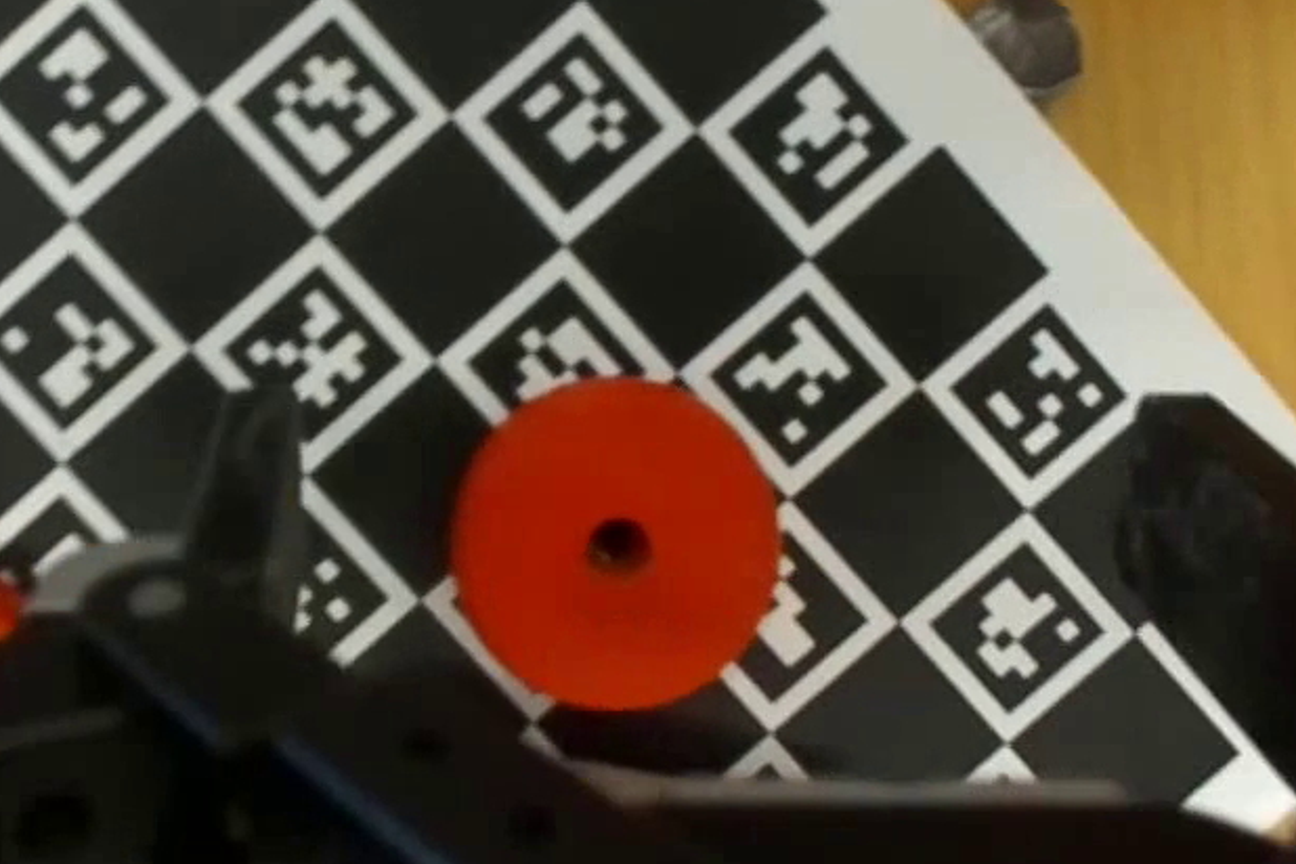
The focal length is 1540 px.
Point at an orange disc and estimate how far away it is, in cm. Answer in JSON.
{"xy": [613, 531], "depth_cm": 17.3}
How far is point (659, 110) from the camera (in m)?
0.176
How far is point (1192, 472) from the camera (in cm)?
14.5
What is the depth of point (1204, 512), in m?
0.143
